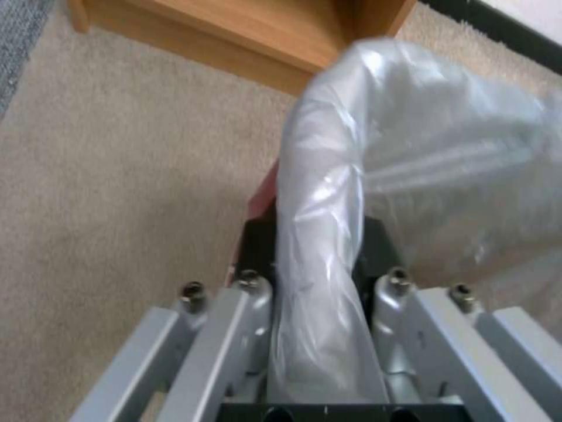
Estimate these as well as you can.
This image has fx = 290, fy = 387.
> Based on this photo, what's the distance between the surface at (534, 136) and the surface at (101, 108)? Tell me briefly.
About 40.6 cm.
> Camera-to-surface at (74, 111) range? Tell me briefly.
Somewhere near 33.8 cm.
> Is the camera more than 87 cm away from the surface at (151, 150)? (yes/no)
No
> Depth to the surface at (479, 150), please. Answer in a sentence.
It's 12.4 cm away.
